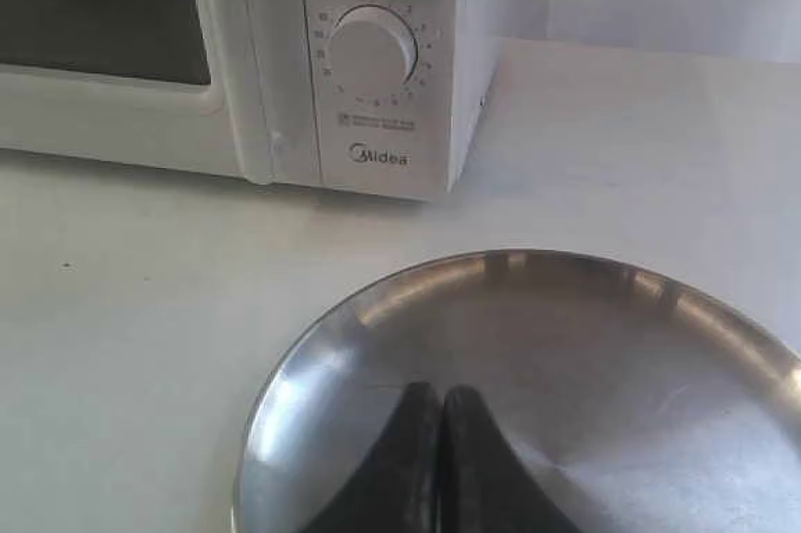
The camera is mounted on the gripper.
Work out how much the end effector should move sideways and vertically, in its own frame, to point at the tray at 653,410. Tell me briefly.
Move the gripper 0.094 m right and 0.096 m down.

